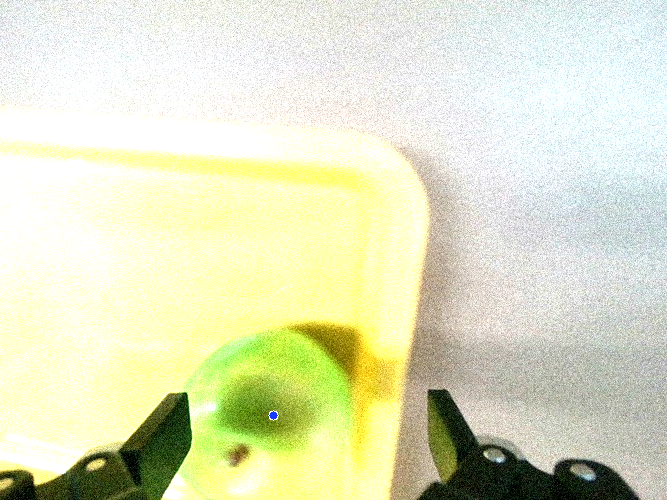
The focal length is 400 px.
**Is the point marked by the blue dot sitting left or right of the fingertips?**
Left

